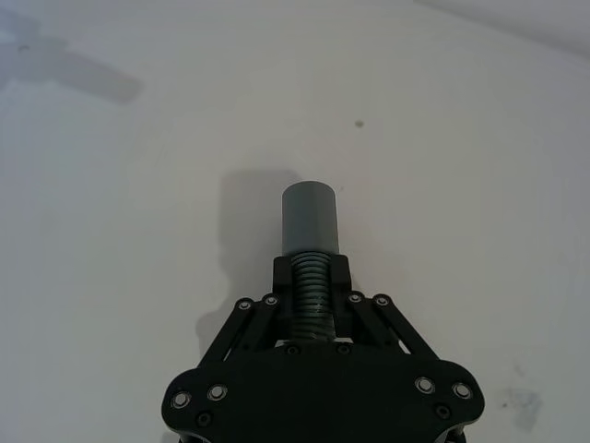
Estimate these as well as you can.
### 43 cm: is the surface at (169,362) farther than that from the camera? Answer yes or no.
no

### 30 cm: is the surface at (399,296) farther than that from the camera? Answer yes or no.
no

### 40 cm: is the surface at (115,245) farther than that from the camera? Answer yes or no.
no

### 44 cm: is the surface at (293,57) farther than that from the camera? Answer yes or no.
no

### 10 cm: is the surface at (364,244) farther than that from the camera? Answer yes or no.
yes

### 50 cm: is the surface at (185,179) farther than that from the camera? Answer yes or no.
no

